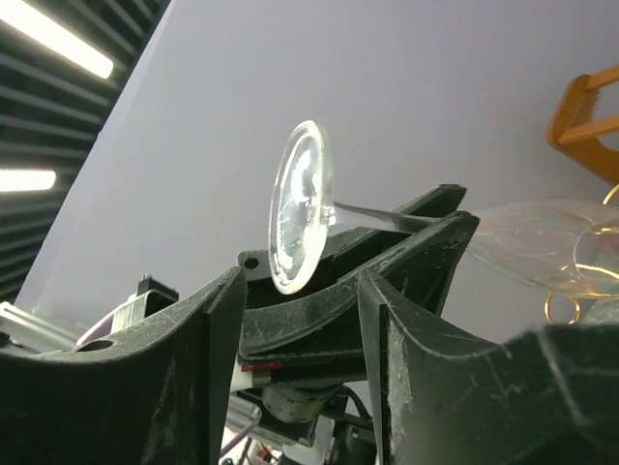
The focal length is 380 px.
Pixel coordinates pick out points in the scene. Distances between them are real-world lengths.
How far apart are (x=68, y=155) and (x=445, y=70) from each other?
2.898 meters

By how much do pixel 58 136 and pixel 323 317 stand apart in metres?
2.969

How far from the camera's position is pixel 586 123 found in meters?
0.505

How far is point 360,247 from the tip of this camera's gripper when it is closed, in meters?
0.048

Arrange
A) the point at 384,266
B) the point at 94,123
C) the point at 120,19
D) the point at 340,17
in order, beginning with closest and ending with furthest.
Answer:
1. the point at 384,266
2. the point at 340,17
3. the point at 120,19
4. the point at 94,123

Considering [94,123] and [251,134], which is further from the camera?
[94,123]

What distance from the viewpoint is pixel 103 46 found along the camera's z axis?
8.308 feet

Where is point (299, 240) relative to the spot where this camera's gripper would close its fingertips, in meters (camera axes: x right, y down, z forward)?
(-0.004, -0.012, 0.016)

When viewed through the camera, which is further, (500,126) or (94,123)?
(94,123)

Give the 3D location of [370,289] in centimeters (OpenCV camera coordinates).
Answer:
(1.6, 1.8, 11.6)

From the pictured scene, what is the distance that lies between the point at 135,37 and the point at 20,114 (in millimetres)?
1102

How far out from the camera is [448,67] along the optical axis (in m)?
0.608

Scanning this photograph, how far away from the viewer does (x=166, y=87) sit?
614 millimetres

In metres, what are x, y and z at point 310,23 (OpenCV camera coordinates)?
(-0.009, -0.323, 0.593)

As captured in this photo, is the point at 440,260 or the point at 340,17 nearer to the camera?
the point at 440,260

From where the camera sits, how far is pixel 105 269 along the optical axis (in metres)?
0.670

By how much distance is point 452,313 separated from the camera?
69.5 cm

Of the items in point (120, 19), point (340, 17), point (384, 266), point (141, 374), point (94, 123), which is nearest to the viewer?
point (141, 374)

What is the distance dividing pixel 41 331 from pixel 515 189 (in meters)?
0.848

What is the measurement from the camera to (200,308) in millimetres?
99

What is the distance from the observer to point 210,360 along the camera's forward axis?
0.083 metres

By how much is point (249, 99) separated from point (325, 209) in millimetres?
519

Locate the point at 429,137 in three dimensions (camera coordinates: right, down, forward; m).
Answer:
(0.188, -0.153, 0.630)

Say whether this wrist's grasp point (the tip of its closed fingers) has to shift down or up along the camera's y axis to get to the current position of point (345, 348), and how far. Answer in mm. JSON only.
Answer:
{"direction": "down", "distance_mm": 43}

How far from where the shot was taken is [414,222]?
0.566 feet

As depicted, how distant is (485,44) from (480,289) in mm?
413

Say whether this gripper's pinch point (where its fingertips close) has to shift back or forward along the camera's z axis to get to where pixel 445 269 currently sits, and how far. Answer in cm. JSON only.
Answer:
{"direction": "forward", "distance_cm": 2.9}
